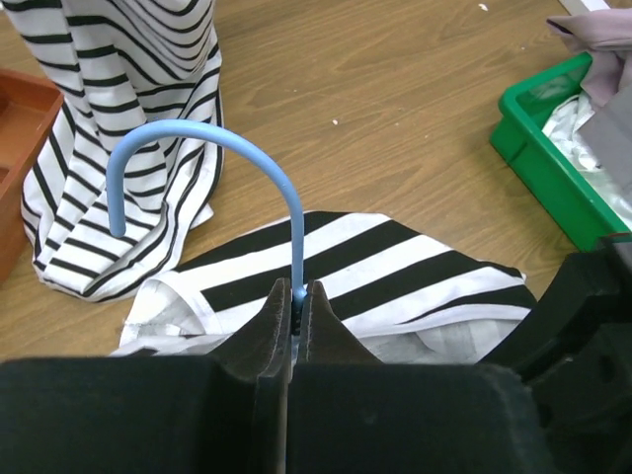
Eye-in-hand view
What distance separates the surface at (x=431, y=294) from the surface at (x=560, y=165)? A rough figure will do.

17 centimetres

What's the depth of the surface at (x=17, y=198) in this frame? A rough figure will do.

31 centimetres

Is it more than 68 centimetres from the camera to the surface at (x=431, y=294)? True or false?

false

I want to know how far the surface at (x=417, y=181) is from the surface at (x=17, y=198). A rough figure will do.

35 centimetres

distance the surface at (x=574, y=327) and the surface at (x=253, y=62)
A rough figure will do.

40 centimetres

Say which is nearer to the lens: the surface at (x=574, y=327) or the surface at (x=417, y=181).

the surface at (x=574, y=327)

